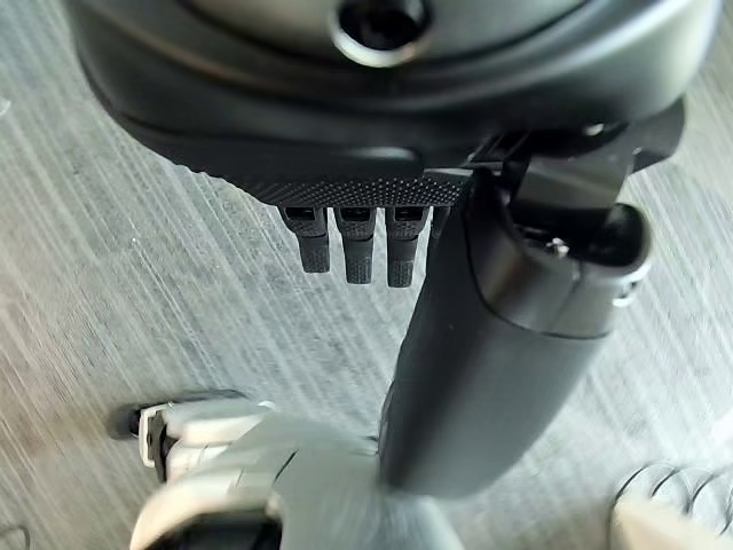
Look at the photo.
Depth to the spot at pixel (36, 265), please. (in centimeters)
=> Close to 54 cm.
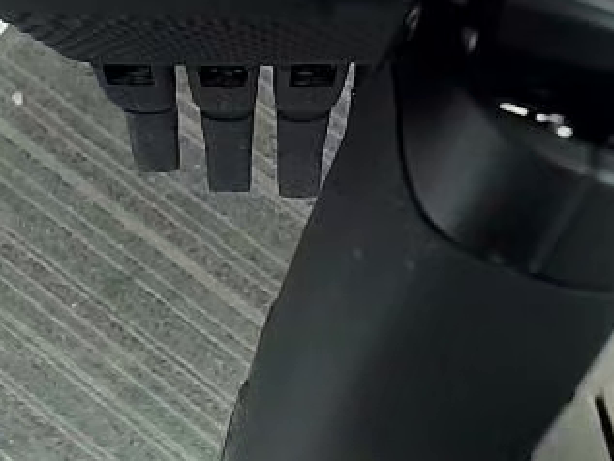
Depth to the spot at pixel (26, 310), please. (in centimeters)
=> Close to 57 cm.
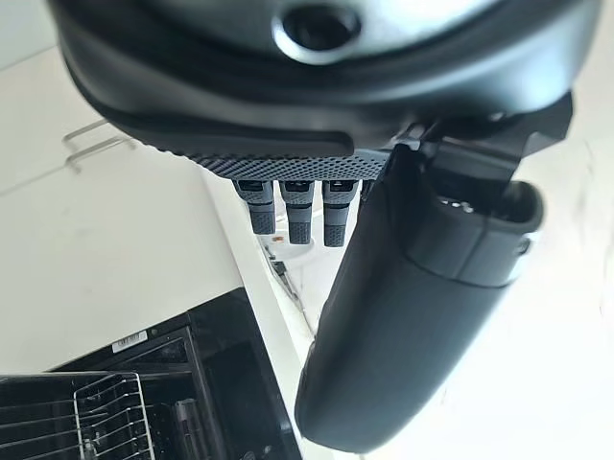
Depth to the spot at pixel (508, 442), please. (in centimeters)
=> Close to 81 cm.
